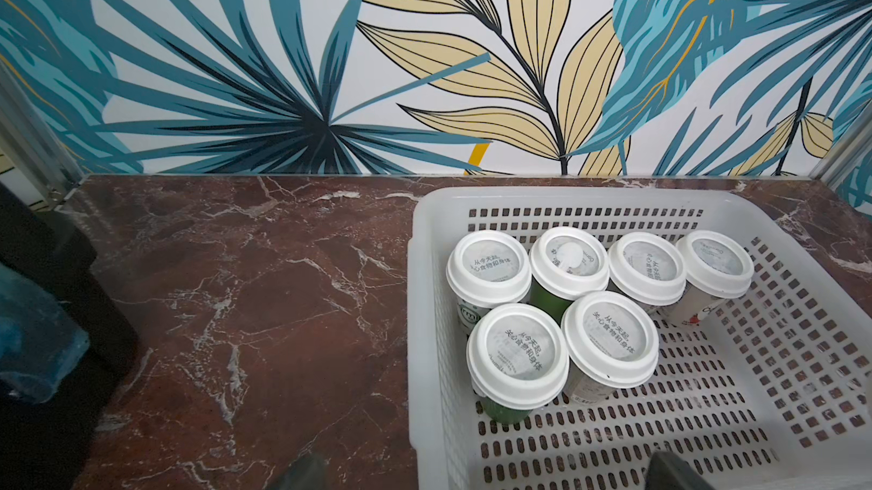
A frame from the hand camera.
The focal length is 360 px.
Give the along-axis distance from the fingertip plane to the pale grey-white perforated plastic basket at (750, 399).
approximately 18.6 cm
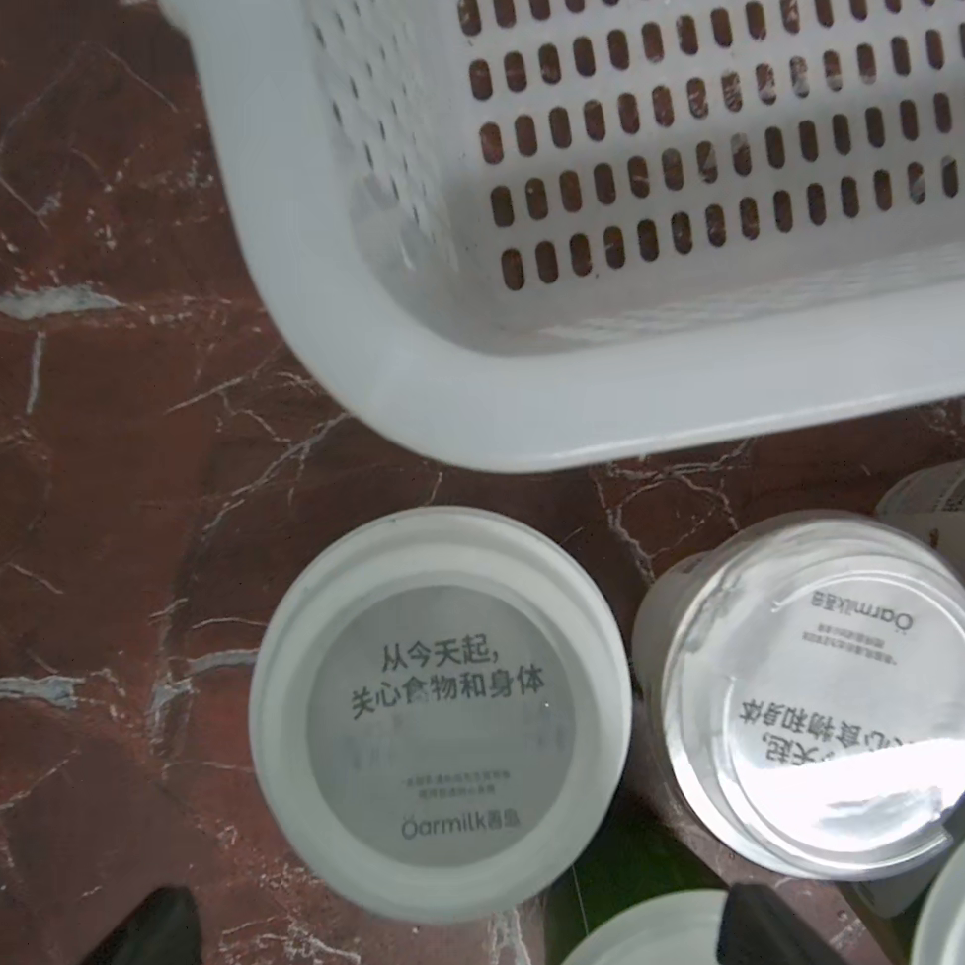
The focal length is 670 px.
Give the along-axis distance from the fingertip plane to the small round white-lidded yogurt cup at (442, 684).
approximately 4.0 cm
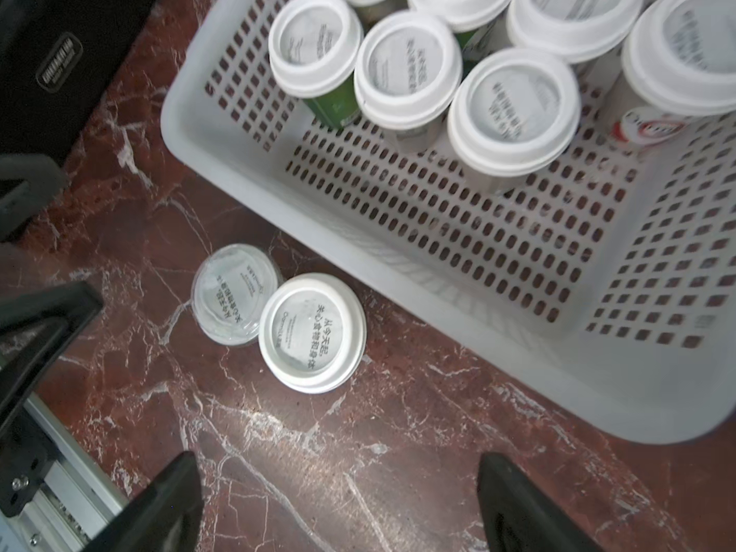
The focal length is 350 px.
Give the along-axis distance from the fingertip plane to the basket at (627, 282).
approximately 13.5 cm
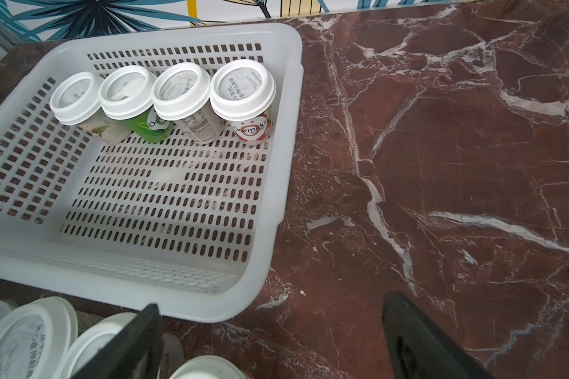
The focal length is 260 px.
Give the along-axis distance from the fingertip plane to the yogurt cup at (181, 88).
approximately 24.4 cm
